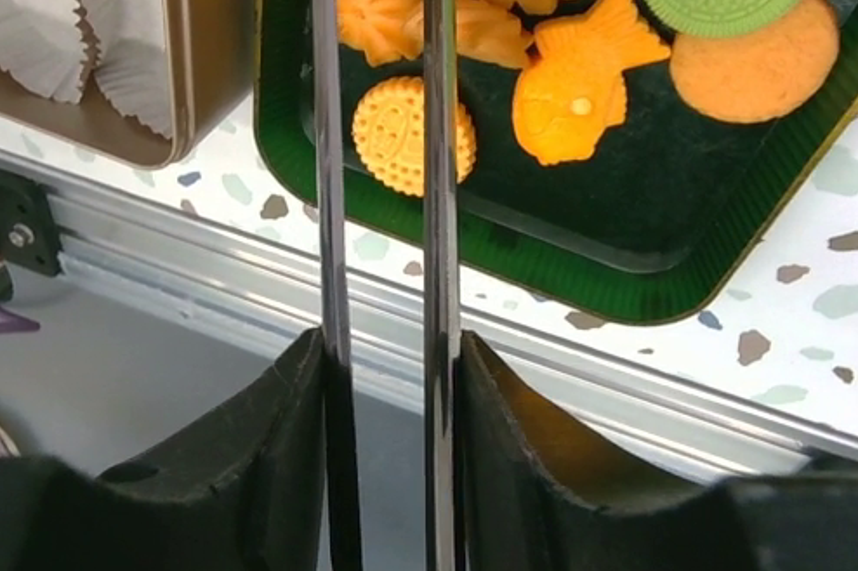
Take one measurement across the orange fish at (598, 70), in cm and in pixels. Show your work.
Real span ≈ 5.0 cm
Opposite edges: (513, 120), (658, 36)
Span in the image = √((658 - 513)² + (120 - 36)²) = 168 px
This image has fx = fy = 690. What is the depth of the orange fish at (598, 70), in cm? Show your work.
Depth = focal length · real span / span in the image = 690 · 5.0 / 168 = 20.5 cm
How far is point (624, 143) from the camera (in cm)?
23.6
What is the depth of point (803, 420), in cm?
29.3
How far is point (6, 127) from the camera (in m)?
0.356
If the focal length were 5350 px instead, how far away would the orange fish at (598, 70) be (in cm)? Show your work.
Depth = focal length · real span / span in the image = 5350 · 5.0 / 168 = 159.2 cm
